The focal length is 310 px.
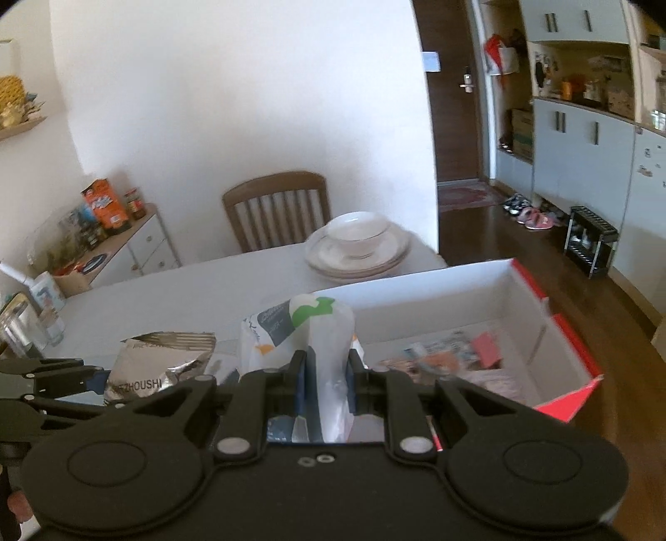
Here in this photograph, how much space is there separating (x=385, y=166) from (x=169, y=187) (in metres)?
0.97

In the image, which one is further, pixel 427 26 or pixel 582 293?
pixel 427 26

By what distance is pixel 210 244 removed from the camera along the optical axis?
1420mm

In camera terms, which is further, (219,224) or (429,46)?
(429,46)

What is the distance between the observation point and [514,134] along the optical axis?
2094 millimetres

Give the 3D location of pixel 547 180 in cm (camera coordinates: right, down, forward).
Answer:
(169.4, -79.5, 183.3)

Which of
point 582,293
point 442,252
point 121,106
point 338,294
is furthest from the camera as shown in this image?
point 442,252

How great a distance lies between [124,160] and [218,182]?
49.7 cm

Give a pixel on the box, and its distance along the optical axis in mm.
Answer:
(450, 357), 369 mm

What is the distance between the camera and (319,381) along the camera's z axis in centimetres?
12.1

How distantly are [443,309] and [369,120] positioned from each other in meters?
1.01

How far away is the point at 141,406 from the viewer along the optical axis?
6.6 cm

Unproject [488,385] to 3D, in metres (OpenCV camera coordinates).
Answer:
(0.173, 0.108, 0.287)

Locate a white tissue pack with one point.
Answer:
[308, 328]

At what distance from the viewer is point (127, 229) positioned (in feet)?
3.71

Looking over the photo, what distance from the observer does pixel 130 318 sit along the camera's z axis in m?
0.62

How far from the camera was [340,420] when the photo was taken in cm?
11.9

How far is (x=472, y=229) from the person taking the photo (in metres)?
2.11

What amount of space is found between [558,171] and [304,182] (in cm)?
187.8
